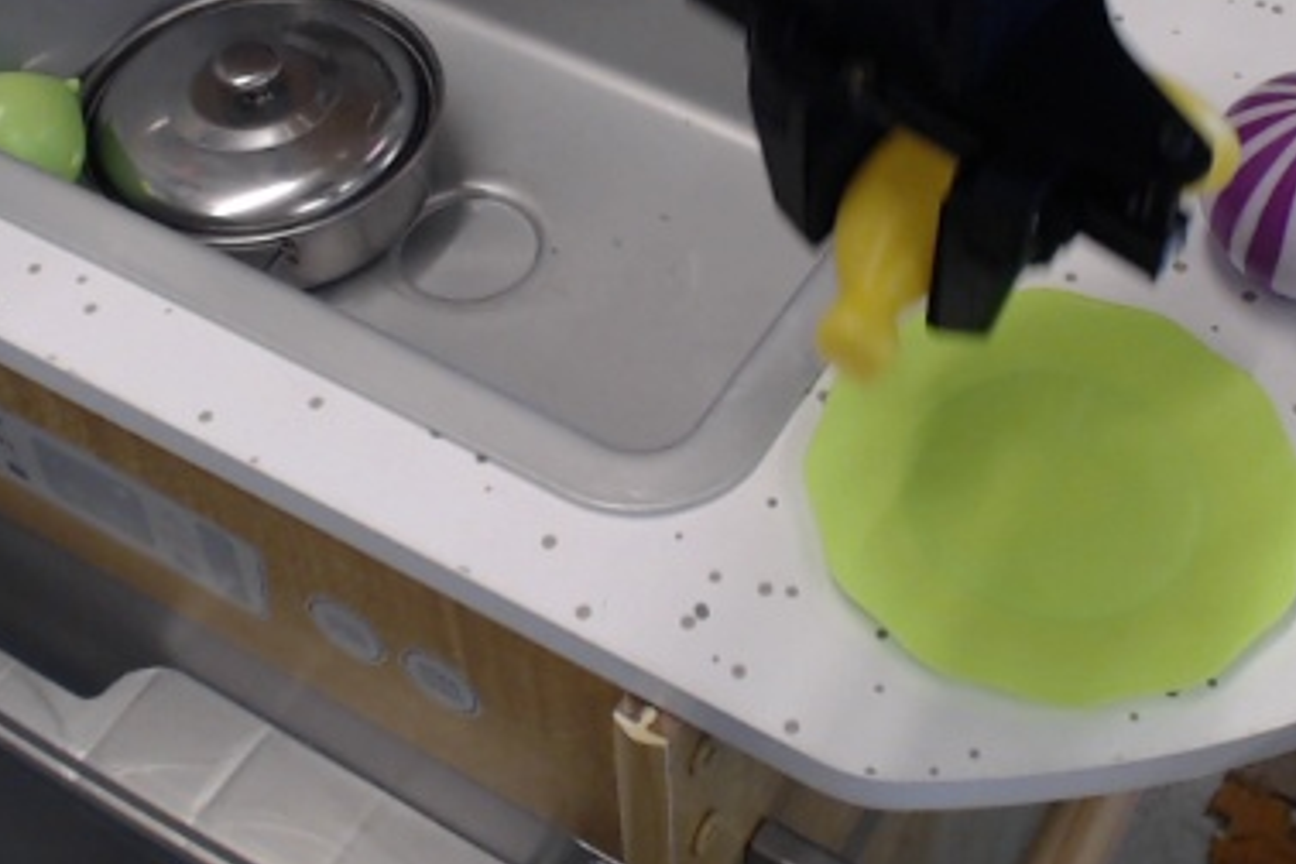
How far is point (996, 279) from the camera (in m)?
0.358
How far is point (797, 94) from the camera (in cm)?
36.1
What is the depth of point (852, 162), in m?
0.396
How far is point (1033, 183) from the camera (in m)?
0.341
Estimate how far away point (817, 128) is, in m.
0.372
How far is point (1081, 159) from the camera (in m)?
0.346
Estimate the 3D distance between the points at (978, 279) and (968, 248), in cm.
0.8
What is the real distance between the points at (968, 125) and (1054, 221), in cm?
2.2
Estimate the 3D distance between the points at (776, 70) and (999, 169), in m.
0.044
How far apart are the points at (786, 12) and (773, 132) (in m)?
0.024
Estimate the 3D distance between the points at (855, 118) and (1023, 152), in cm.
4.9
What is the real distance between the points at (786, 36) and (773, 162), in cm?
3.2
